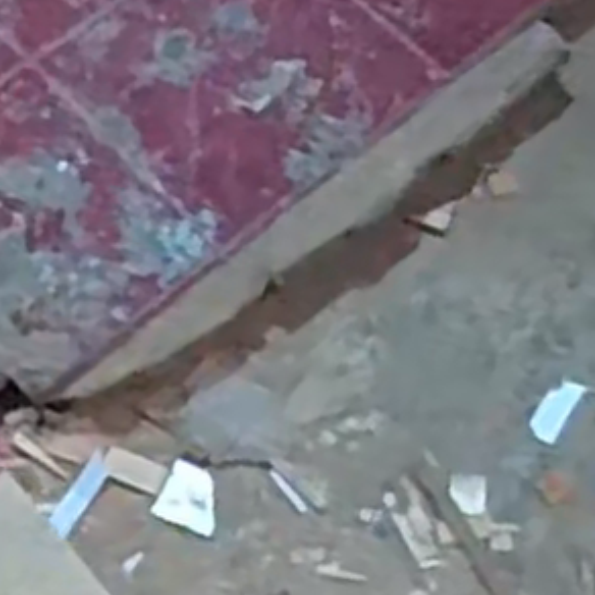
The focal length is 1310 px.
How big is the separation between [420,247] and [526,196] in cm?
13.1

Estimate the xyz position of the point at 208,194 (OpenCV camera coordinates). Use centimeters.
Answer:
(-8.4, -9.8, 124.1)

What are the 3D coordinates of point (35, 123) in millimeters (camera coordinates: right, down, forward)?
(-256, -170, 1279)

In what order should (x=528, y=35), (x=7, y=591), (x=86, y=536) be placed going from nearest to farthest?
1. (x=7, y=591)
2. (x=86, y=536)
3. (x=528, y=35)

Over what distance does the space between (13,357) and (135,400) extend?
12.6cm

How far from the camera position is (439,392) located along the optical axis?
50.95 inches

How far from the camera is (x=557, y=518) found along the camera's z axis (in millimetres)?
1229

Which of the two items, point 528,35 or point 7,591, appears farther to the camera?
point 528,35

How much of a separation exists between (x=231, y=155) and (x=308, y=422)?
0.268 m

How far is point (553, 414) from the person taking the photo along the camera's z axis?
50.20 inches

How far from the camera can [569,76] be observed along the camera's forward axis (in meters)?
1.413

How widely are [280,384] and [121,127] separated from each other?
0.968ft

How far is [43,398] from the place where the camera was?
1179 mm

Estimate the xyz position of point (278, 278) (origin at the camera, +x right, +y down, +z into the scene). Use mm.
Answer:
(-19, -19, 1262)

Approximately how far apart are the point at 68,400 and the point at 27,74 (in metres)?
0.336

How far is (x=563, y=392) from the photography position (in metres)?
1.285

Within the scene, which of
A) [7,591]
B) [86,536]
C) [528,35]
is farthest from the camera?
[528,35]

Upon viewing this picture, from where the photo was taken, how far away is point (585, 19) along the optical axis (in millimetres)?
1400

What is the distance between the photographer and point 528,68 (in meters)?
1.336

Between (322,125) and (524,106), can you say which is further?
(524,106)

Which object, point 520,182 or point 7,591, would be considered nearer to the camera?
point 7,591

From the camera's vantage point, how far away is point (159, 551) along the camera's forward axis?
4.007 ft

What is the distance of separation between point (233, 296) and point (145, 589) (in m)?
0.280
